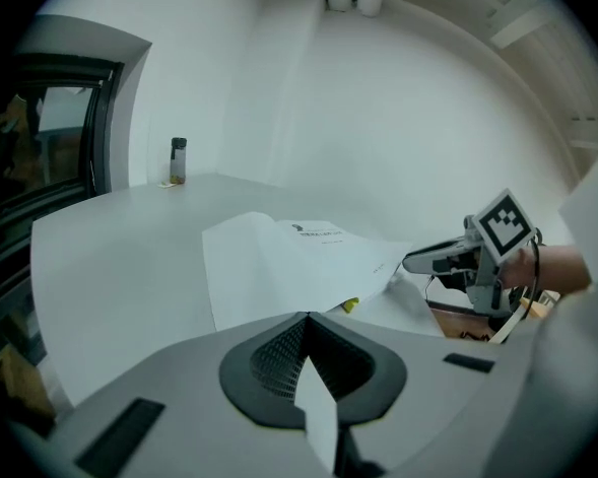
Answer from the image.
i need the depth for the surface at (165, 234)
233 mm
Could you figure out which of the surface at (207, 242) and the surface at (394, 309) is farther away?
the surface at (207, 242)
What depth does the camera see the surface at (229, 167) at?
923 mm
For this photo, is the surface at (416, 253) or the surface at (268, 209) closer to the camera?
the surface at (416, 253)
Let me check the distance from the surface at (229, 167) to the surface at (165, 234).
858 mm
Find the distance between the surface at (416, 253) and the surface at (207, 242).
354 mm
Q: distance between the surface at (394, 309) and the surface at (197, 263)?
297 mm
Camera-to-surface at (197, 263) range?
195 mm
